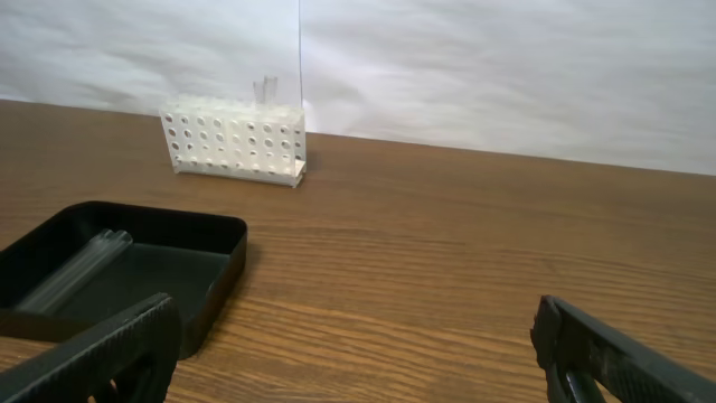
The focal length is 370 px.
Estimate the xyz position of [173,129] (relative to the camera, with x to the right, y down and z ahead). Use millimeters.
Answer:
(-242, -101, 484)

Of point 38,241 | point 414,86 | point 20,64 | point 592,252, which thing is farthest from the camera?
point 20,64

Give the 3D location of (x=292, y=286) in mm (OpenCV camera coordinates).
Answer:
(-60, 76, 344)

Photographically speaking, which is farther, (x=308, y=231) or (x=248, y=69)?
(x=248, y=69)

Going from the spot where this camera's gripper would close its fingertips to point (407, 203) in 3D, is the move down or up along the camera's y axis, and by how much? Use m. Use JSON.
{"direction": "up", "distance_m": 0.033}

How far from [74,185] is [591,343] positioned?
58.2 centimetres

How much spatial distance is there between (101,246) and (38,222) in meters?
0.115

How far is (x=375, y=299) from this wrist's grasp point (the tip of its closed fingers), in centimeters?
24.2

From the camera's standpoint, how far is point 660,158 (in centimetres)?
58.6

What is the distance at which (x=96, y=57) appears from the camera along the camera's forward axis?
2.134 feet

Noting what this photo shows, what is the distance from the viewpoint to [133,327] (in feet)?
0.267

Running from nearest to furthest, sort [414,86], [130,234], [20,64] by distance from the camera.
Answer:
[130,234]
[414,86]
[20,64]

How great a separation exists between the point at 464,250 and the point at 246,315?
235 millimetres

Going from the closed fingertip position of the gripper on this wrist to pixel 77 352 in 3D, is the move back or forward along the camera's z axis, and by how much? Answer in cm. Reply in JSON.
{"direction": "back", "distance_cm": 3.0}

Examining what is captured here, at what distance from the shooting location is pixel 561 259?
0.394 metres

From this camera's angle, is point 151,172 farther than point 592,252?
Yes

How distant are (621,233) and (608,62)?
259 mm

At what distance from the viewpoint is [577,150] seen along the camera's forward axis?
600mm

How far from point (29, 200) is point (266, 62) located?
37.7cm

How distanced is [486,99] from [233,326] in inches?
19.46

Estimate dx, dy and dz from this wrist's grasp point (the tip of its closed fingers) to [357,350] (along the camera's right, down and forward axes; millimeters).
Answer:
(1, 84, 189)

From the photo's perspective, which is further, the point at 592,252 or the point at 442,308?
the point at 592,252

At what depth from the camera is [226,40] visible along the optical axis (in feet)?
1.958

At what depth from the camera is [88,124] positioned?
64.4 cm

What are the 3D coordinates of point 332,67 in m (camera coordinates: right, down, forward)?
(-0.038, -0.222, 0.592)

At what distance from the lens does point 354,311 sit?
32.2 cm

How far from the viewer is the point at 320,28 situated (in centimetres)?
56.3
